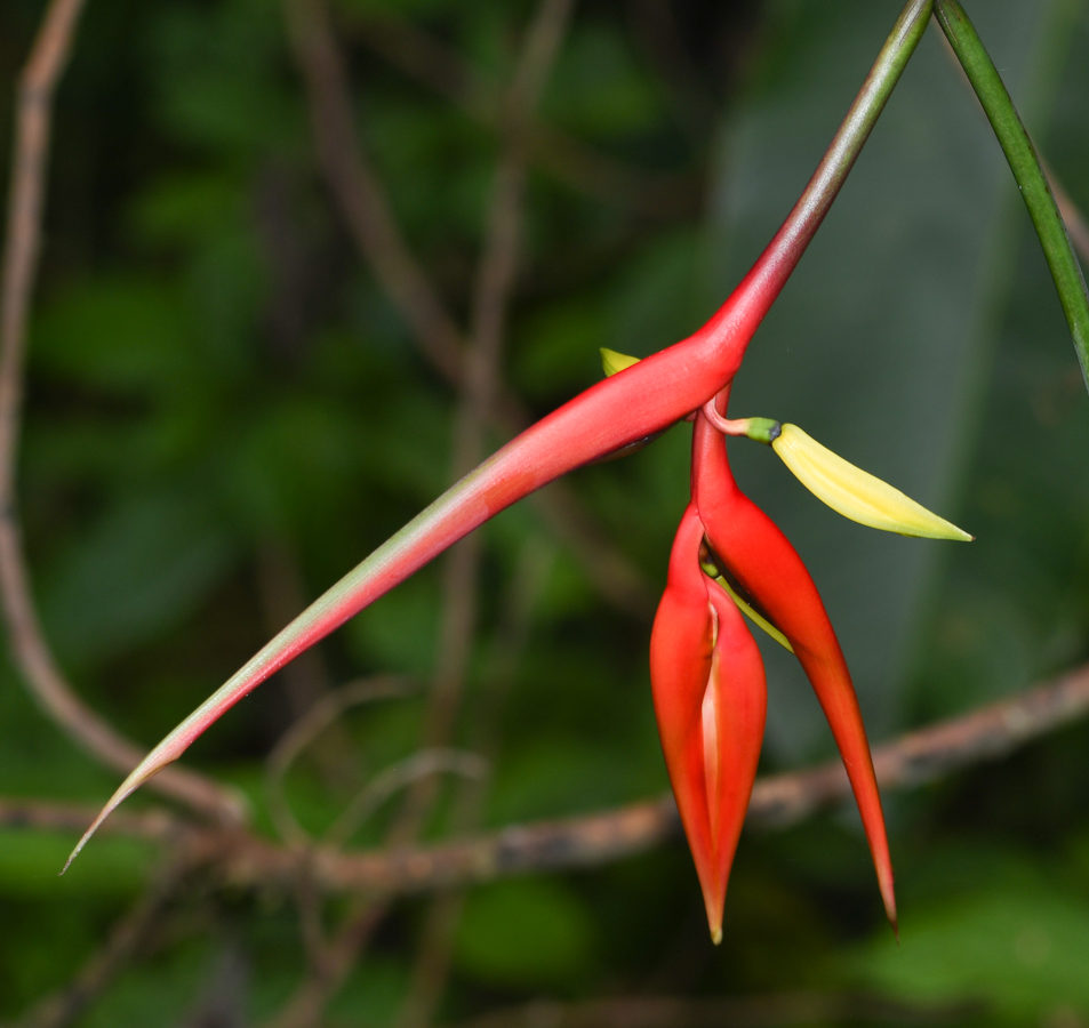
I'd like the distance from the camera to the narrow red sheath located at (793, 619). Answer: ~10.1 inches.
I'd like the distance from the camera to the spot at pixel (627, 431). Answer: ~9.9 inches.
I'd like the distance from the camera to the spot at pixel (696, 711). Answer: ~10.4 inches.
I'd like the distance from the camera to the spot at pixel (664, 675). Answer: ~10.4 inches.
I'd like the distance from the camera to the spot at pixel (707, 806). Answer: ~10.5 inches.
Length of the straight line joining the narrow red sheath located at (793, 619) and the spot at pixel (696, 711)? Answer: ~0.9 inches.
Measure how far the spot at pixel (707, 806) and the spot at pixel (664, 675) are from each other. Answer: ~0.9 inches.
